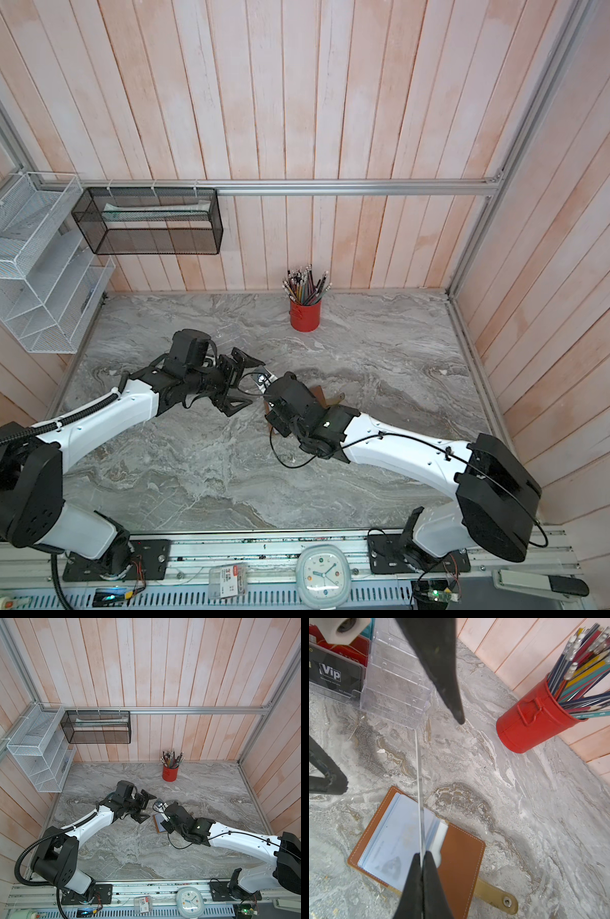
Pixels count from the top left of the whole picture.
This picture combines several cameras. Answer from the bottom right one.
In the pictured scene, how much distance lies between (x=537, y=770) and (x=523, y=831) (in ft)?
0.468

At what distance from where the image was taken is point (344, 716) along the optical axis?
22.9 cm

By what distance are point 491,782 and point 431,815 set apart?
0.142 meters

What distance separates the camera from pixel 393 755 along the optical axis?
0.251 metres

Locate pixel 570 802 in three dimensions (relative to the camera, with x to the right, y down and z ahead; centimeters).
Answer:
(23.0, 6.9, 43.1)

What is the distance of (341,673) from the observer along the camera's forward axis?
211 mm

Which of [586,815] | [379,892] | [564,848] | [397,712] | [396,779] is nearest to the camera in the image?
[379,892]

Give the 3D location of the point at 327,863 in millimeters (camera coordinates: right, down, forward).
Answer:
(-151, 103, 166)

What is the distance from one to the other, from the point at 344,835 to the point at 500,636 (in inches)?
20.88

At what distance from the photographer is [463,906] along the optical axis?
0.215 m

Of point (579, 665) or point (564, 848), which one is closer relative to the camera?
point (579, 665)

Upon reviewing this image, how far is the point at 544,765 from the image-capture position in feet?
1.425

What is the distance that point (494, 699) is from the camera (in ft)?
1.419

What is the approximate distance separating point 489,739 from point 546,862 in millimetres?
229

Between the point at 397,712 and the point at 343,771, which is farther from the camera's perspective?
the point at 397,712

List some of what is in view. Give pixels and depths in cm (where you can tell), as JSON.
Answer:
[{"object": "clear acrylic tiered rack", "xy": [397, 686]}, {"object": "red metal pencil cup", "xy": [531, 724], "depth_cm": 33.4}]

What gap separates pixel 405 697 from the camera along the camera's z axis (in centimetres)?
26.9

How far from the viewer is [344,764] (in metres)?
0.208
